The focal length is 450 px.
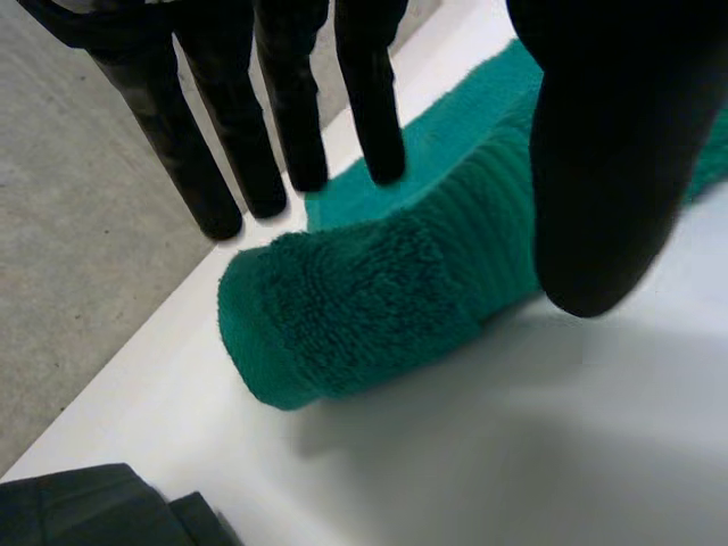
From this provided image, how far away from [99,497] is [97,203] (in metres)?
0.367

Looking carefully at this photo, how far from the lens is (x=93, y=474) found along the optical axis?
16.4 cm

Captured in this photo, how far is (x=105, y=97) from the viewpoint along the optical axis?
440 millimetres

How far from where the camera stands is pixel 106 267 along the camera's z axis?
17.46 inches

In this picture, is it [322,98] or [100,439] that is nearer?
[100,439]

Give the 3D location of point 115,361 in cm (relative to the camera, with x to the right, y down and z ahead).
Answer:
(-24.1, 8.2, 42.8)

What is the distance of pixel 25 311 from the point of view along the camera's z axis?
40.5 centimetres

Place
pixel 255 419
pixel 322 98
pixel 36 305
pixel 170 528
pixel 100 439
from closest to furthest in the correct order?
pixel 170 528 → pixel 255 419 → pixel 100 439 → pixel 36 305 → pixel 322 98

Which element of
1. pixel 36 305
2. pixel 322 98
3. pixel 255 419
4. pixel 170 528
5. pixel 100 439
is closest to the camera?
pixel 170 528

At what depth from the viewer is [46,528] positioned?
13.4 cm

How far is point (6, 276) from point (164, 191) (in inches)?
6.37

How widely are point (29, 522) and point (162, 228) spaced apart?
1.249ft

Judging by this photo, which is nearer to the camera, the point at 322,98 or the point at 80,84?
the point at 80,84

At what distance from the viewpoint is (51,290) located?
1.366ft

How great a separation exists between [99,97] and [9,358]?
261 millimetres

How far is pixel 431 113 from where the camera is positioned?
31.6 cm

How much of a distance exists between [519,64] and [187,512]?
0.937ft

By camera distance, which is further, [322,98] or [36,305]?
[322,98]

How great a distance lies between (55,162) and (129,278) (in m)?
0.126

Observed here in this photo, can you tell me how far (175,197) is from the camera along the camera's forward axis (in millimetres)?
484

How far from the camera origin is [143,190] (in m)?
0.464

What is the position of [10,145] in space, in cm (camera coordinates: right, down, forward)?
(-31.6, -11.8, 39.5)

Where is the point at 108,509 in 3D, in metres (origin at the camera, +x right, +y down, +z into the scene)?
(-0.083, 0.075, 0.143)
